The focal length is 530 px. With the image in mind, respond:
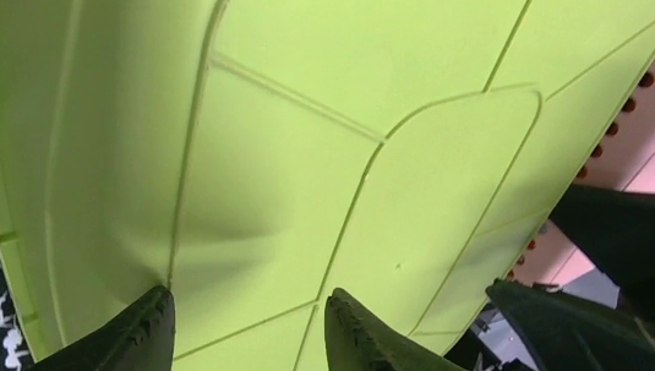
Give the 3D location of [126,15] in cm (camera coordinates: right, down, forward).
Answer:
(-3.8, -3.2, 9.9)

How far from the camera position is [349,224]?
0.179 metres

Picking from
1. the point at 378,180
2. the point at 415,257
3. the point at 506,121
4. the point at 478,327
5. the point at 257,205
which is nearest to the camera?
the point at 257,205

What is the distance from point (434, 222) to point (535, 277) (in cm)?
18.5

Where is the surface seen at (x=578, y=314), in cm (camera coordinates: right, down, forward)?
(10.4, 5.4, 23.1)

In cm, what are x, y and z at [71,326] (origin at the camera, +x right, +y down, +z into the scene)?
(-8.8, 4.8, 16.8)

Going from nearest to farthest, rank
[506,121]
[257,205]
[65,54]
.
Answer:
[65,54]
[257,205]
[506,121]

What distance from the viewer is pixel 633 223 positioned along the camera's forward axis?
0.301 m

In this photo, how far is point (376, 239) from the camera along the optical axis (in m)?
0.196

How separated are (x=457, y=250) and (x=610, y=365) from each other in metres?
0.077

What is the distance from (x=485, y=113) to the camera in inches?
7.40

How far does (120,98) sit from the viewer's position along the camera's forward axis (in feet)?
0.356

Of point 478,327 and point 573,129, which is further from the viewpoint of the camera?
point 478,327

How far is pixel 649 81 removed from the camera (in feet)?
0.980

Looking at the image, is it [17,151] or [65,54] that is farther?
[17,151]

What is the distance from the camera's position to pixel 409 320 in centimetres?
27.2

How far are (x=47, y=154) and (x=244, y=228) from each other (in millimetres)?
56

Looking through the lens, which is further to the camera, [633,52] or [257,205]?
[633,52]

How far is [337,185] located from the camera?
0.530 feet

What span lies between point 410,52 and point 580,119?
0.424 ft

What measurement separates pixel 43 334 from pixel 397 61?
0.179 m

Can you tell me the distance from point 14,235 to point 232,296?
9.0 centimetres

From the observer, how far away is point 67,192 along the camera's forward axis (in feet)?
0.439
